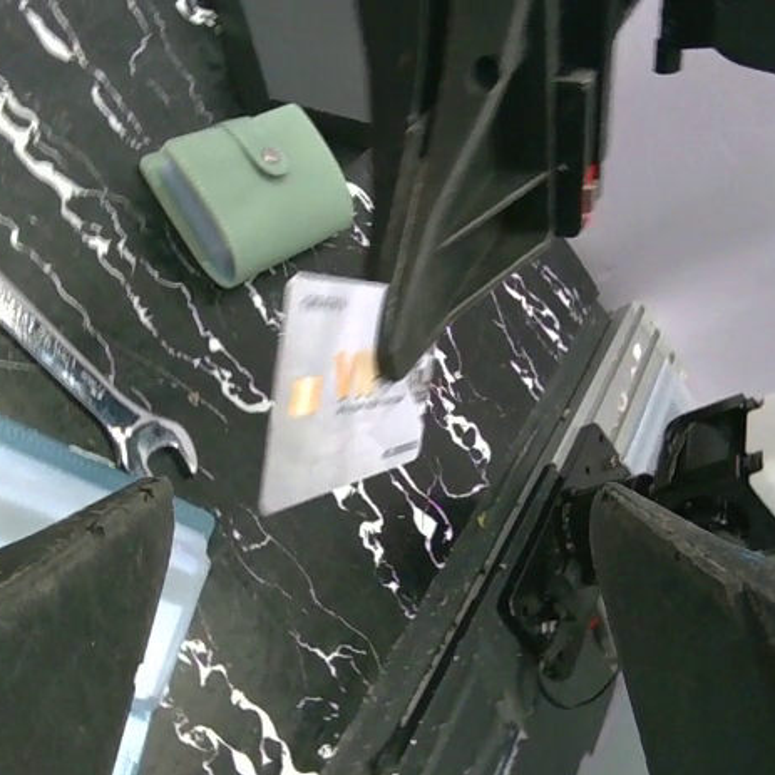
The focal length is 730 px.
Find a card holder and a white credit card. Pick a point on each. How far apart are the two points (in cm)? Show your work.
Card holder: at (248, 184), depth ~ 36.1 cm
White credit card: at (347, 417), depth ~ 18.6 cm
Gap across the image ~ 12.9 cm
Depth gap = 36.1 - 18.6 = 17.5 cm
Distance = sqrt(gap across the image**2 + depth gap**2) = sqrt(12.9**2 + 17.5**2) = 21.7 cm
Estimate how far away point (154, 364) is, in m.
0.329
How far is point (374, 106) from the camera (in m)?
0.199
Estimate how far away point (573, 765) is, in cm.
43.6
